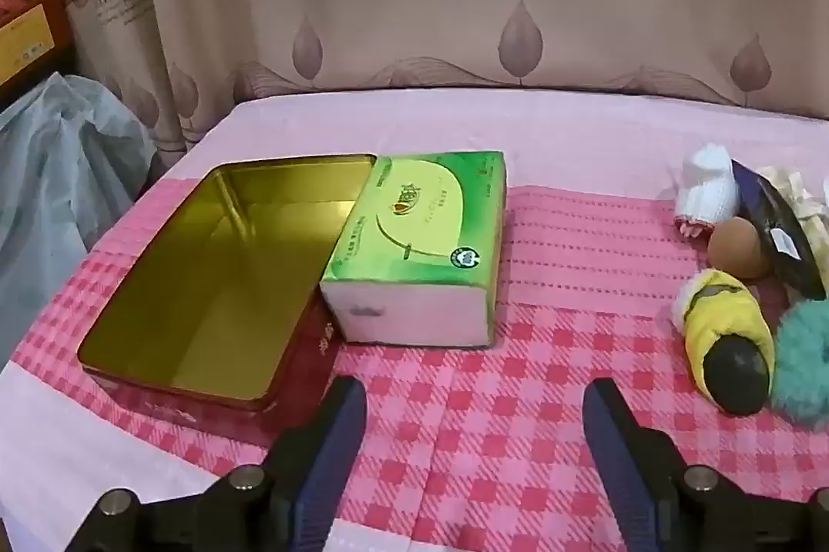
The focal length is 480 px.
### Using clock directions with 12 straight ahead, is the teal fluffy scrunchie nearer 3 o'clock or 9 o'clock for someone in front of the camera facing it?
9 o'clock

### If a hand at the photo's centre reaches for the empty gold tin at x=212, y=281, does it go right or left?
left

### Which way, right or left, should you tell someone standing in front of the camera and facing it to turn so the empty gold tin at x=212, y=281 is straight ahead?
right

